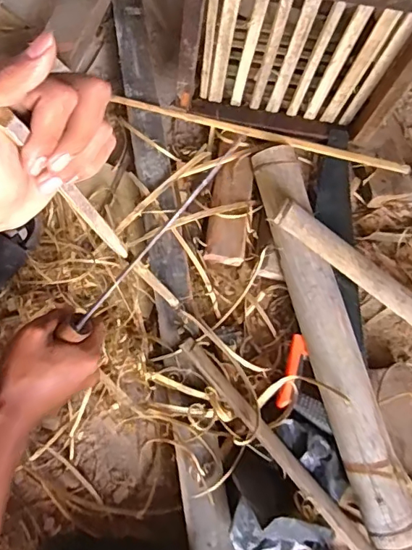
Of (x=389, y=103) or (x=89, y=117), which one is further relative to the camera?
(x=389, y=103)

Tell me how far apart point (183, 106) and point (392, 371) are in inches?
19.12

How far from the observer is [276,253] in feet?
2.362

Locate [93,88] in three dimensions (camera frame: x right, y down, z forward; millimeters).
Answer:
(-60, -100, 243)

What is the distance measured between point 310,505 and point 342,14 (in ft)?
1.900

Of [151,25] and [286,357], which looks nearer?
[286,357]

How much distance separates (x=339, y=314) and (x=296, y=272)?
7.9 centimetres

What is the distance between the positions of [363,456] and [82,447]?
367 millimetres

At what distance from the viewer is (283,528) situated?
610mm

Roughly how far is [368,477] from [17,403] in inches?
17.93

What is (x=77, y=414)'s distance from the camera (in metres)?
0.696

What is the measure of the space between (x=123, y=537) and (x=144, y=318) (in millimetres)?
273

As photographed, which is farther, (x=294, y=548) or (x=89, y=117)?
(x=294, y=548)

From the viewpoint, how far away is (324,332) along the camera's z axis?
68.9 cm

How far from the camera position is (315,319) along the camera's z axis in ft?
2.283

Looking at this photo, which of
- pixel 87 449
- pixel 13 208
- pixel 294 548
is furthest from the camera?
pixel 87 449

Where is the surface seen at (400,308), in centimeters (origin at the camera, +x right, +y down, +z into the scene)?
(26.4, 3.9, 72.1)

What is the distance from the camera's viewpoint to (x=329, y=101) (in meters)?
0.703

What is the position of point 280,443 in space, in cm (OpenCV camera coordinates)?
(8.9, 20.6, 66.9)

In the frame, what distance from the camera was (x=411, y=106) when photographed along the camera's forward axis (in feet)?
2.770

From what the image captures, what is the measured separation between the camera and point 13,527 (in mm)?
668

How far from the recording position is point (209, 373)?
2.158 feet

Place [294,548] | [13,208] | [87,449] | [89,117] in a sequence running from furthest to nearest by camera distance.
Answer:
1. [87,449]
2. [294,548]
3. [13,208]
4. [89,117]
